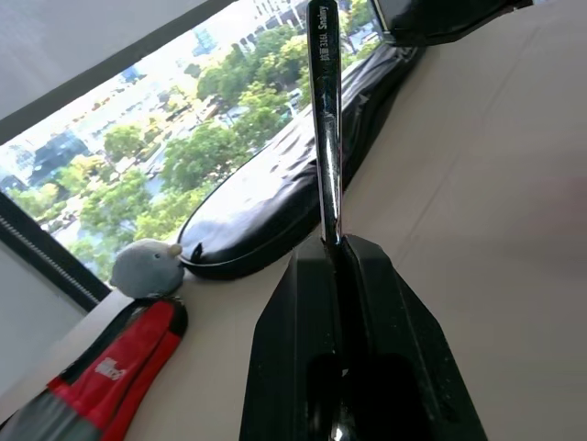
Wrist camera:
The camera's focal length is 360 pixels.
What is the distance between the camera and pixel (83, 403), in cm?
26.8 cm
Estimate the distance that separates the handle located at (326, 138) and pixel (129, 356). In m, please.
0.282 m
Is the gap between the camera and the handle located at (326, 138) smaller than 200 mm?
yes
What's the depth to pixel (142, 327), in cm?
31.1 cm
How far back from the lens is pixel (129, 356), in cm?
29.4 cm
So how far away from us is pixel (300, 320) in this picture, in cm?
6.3 cm
